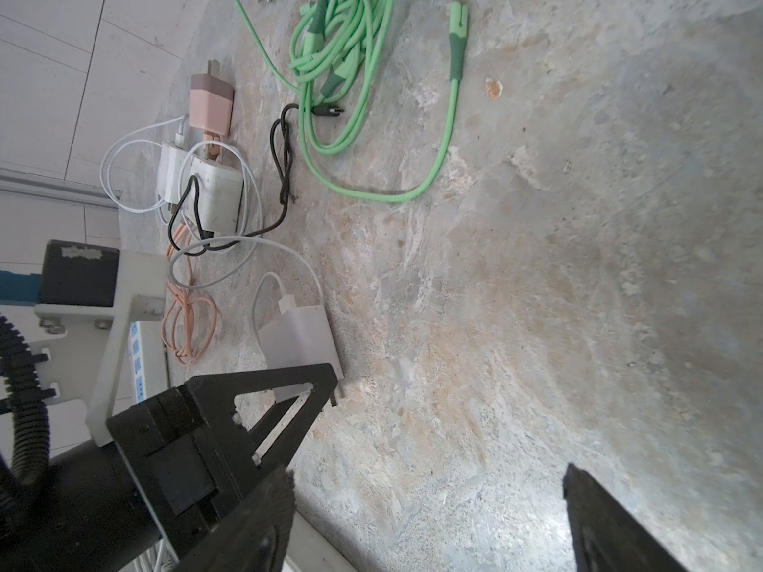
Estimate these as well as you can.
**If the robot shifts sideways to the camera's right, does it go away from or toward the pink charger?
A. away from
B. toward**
A

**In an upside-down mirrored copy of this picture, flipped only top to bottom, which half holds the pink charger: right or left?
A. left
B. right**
A

